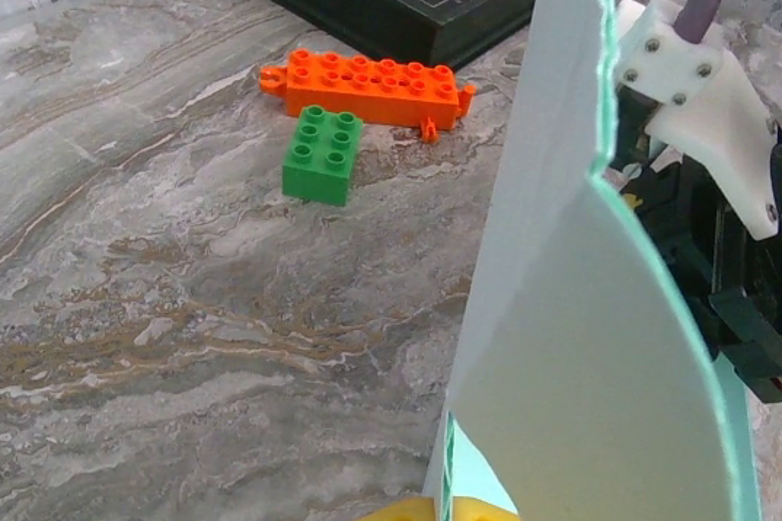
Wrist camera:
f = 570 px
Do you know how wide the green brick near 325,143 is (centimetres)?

Best guess: 3.1 cm.

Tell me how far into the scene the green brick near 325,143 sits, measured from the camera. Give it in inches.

It's about 11.1 in away.

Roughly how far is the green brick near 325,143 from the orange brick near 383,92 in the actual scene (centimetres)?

~5.9 cm

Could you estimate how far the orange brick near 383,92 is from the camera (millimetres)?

Somewhere near 317 mm.

